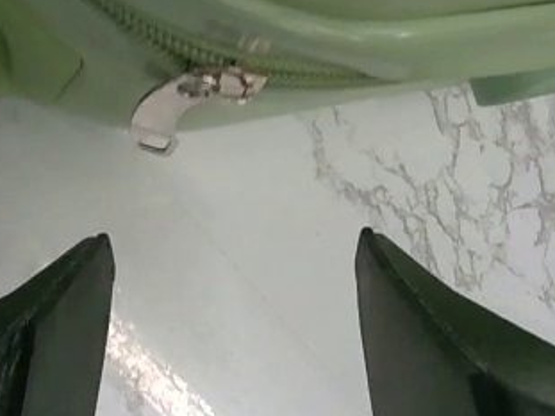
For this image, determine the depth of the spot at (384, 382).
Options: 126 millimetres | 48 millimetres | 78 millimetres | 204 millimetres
126 millimetres
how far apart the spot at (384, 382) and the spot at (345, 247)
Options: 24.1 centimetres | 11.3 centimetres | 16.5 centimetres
16.5 centimetres
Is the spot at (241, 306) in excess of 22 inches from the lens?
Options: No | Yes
No
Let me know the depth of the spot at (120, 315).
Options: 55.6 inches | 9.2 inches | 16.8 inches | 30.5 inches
9.2 inches
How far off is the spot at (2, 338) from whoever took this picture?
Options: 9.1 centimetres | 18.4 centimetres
9.1 centimetres
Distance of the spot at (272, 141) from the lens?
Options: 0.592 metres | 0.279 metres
0.279 metres
